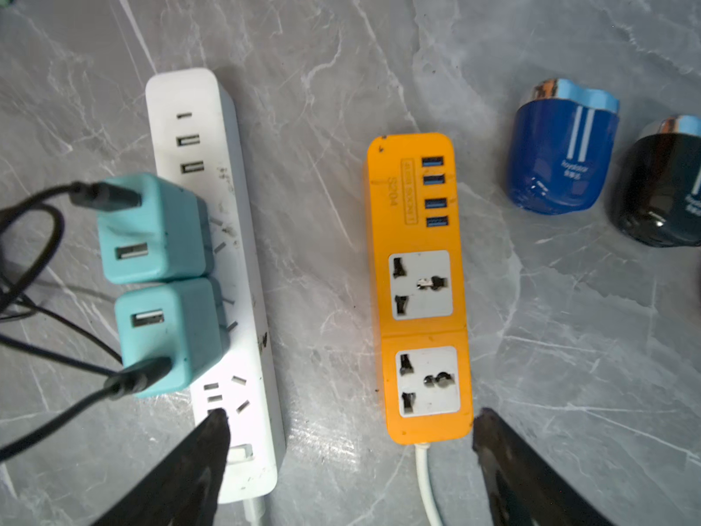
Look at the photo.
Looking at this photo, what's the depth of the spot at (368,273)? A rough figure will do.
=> Somewhere near 19 centimeters.
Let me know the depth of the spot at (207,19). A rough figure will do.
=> 19 centimeters, roughly.
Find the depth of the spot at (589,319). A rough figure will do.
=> Looks like 20 centimeters.
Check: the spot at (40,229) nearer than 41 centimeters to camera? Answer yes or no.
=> Yes.
